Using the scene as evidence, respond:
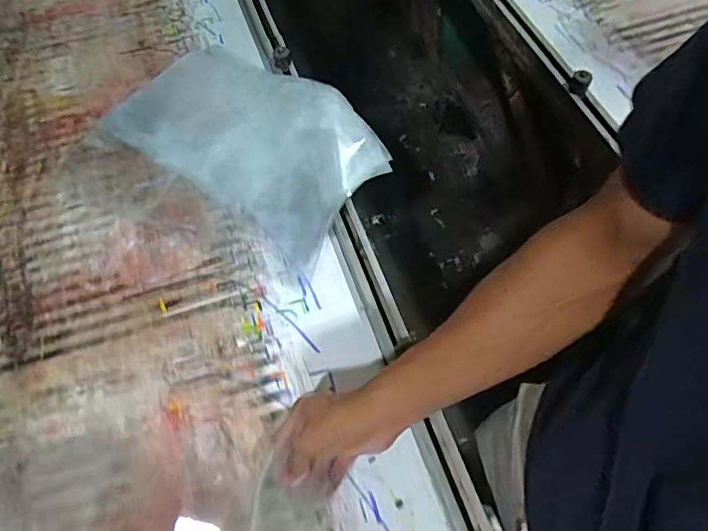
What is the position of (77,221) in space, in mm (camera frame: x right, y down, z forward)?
(-419, -67, 775)

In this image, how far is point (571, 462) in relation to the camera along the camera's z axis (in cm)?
34.6

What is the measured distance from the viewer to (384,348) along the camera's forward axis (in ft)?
2.126

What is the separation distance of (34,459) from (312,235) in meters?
0.438

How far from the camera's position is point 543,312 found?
41.3 cm

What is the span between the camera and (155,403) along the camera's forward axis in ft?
2.093

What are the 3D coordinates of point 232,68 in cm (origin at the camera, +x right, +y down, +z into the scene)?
(-21.9, -35.4, 92.7)

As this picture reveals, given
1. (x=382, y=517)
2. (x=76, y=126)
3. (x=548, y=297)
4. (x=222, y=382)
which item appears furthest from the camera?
(x=76, y=126)

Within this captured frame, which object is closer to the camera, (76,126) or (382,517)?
(382,517)

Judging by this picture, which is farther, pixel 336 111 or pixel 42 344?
pixel 336 111

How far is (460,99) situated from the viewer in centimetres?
173.1

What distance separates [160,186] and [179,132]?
109 millimetres

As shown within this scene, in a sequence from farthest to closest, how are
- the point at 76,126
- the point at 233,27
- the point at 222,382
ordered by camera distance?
the point at 233,27 → the point at 76,126 → the point at 222,382

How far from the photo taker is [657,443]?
0.924 feet

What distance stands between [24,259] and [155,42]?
500 mm

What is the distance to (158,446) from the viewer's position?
0.613 meters

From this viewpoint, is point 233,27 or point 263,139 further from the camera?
point 233,27

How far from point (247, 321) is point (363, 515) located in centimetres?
27.9

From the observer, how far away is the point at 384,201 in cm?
172.2

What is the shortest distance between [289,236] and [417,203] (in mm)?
1073

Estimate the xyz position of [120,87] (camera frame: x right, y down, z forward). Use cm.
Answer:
(-42.0, -32.1, 92.4)

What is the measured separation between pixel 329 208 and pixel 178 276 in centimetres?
23.5

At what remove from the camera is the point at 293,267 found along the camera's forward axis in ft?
2.395
